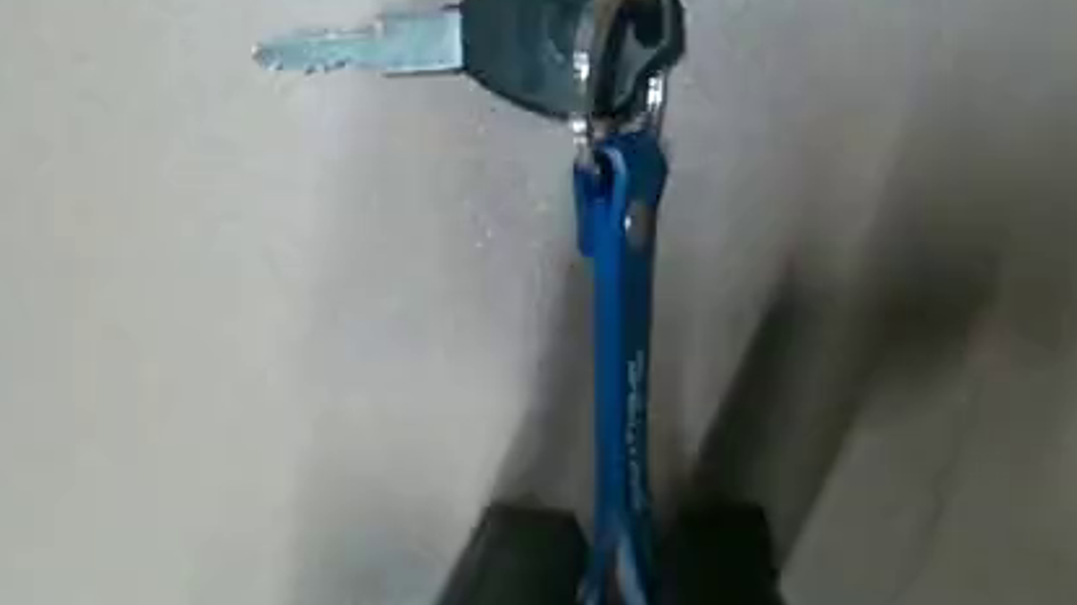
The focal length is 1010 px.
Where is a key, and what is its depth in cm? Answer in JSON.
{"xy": [512, 29], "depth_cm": 15.1}
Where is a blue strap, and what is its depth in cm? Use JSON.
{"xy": [616, 190], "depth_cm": 14.9}
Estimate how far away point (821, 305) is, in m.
0.16
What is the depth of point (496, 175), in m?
0.16
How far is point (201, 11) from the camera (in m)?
0.16
